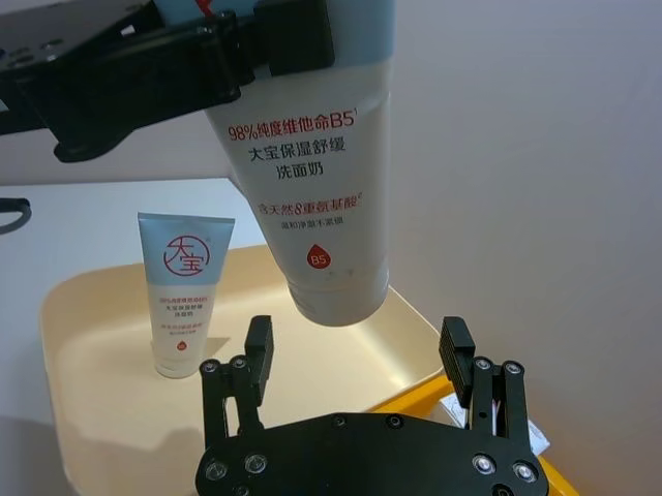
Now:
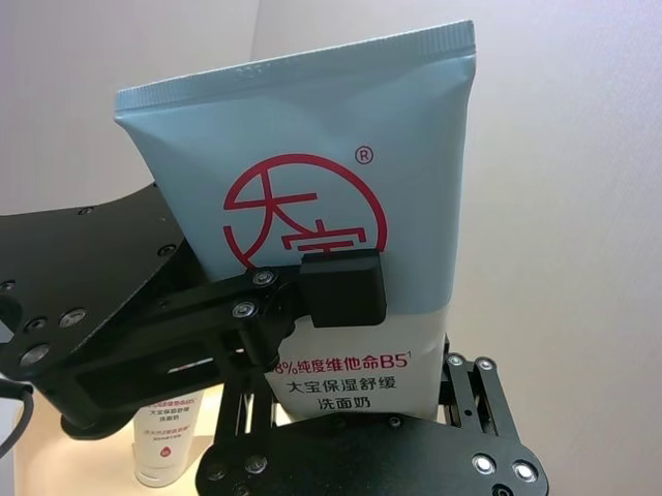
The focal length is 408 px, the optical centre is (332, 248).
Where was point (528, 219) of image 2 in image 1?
[547, 116]
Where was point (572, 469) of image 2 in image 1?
[570, 363]
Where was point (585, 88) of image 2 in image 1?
out of view
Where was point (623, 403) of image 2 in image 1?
[627, 298]
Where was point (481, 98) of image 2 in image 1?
out of view
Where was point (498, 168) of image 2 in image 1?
[518, 62]
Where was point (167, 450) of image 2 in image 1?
[183, 344]
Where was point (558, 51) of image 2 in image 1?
out of view
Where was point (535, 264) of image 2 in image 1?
[551, 163]
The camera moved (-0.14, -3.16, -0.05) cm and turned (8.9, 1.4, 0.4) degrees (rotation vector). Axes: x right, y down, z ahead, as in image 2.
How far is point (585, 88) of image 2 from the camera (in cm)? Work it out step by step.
In image 1: out of view, so can't triangulate
Depth by eye ≈ 30.0 cm
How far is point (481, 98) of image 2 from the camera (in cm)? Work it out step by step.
In image 1: out of view, so can't triangulate
Depth by eye ≈ 36.6 cm
